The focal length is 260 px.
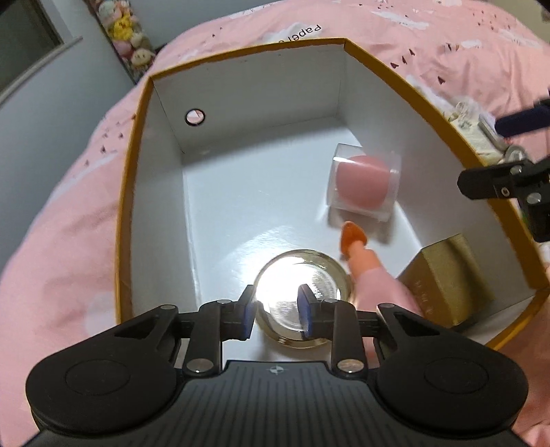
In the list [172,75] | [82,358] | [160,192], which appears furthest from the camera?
[172,75]

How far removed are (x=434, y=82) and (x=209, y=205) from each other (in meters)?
0.372

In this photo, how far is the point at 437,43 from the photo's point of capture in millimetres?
298

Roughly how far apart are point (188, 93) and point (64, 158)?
1.323 m

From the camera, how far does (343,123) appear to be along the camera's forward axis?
0.303 metres

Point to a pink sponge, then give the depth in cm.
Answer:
(363,182), 20.5 cm

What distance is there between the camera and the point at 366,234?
0.229 metres

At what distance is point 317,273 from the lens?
18.0cm

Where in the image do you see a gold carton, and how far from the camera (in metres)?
[443, 278], 0.141 metres

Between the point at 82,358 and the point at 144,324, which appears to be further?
the point at 144,324

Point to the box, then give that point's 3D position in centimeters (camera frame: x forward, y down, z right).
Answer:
(240, 85), at (24.6, -15.5, -3.9)

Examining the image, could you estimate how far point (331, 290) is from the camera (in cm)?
17.4

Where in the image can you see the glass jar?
(279, 295)

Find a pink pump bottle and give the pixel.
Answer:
(374, 272)

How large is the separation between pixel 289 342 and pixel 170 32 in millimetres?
2243

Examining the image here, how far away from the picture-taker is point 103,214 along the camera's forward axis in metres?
0.202

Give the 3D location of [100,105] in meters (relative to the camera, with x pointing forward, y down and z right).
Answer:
(1.280, -0.834, -1.184)

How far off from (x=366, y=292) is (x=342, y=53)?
250mm

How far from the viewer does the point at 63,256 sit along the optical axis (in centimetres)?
15.7

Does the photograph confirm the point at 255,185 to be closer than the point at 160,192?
No

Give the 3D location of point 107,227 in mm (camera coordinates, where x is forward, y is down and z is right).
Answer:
(197, -1, -153)

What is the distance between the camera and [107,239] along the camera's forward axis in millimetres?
190
